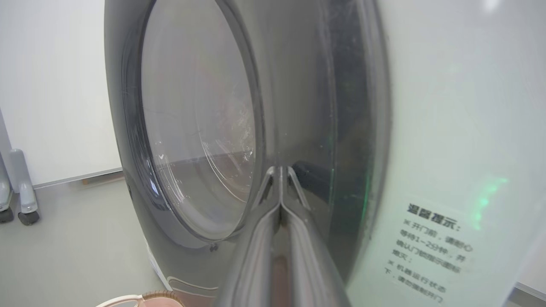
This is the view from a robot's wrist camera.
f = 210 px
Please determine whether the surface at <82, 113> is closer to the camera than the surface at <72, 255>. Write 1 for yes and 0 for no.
0
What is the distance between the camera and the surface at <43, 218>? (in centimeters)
79.2cm.
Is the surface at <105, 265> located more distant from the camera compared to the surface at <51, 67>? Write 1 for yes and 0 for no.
0
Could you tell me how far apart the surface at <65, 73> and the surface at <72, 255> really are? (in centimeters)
67.7cm.
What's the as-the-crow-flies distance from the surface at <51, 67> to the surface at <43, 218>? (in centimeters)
58.5cm.
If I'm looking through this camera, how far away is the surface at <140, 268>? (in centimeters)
62.9cm.
